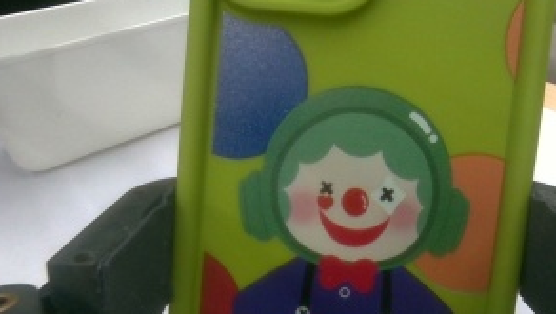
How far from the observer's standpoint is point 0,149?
14.36 inches

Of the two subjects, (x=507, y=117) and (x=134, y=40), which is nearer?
(x=507, y=117)

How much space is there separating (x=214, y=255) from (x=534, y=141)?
0.065 metres

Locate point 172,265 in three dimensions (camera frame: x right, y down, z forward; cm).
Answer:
(-2.0, 2.1, 8.1)

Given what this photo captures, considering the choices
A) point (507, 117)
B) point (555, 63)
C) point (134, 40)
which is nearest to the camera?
point (507, 117)

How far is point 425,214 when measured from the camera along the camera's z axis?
76 millimetres

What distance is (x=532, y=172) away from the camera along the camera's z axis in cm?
7.5

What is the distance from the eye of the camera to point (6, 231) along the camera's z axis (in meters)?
0.285

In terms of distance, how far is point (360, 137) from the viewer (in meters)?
0.076

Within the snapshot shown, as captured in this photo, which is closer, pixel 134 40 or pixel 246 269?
pixel 246 269

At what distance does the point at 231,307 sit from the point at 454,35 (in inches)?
2.63

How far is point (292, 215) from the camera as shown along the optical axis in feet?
0.259

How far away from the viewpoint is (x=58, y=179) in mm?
326

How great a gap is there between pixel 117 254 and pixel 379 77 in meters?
0.053

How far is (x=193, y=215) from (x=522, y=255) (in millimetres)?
65

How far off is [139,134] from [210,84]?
0.299 meters

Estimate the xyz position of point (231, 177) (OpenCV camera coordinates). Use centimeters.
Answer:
(-0.9, 0.4, 8.0)

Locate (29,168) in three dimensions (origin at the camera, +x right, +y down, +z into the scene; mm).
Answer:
(-189, 9, 326)

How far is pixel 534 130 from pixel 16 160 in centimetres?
34.8

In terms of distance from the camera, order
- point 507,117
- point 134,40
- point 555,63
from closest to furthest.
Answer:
point 507,117
point 134,40
point 555,63

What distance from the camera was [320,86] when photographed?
0.077 m

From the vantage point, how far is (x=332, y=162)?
7.7cm

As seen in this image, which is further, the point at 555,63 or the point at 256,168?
the point at 555,63
